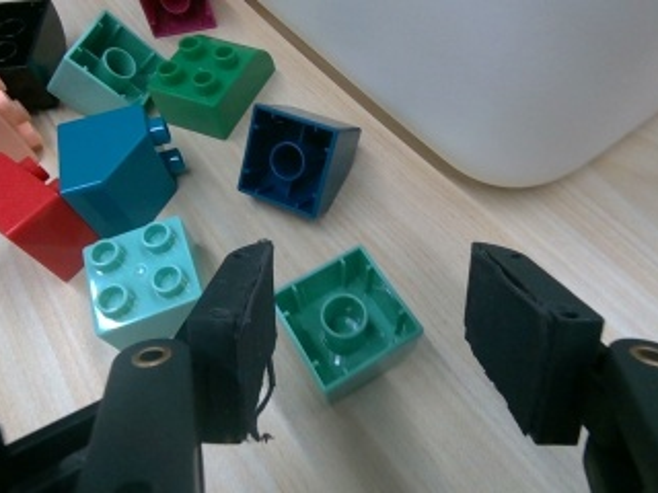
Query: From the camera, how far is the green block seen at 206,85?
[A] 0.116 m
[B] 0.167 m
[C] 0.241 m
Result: B
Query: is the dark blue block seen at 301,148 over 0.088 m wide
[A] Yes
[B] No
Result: B
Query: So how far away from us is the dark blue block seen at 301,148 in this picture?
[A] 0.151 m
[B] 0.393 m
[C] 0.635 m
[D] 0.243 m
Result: A
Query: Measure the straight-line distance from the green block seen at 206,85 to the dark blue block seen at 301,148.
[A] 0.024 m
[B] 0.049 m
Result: B
